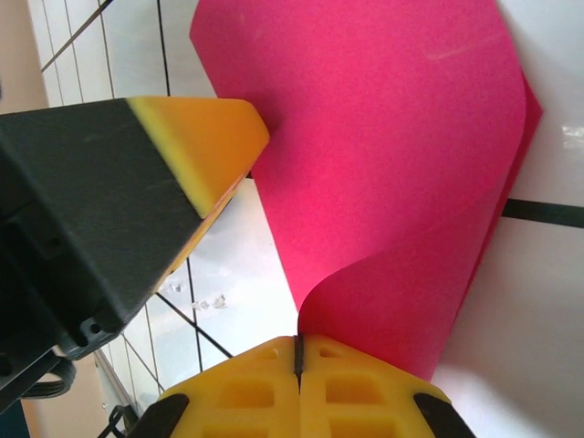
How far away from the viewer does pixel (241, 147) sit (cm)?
I'd estimate 10.8cm.
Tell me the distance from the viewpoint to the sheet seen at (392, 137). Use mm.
90mm, roughly.
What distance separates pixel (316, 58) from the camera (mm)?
Somewhere near 104mm.
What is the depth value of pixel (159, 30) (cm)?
The camera is 18.1cm from pixel (159, 30).
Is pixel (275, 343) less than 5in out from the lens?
Yes
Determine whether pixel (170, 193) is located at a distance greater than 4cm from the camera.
Yes
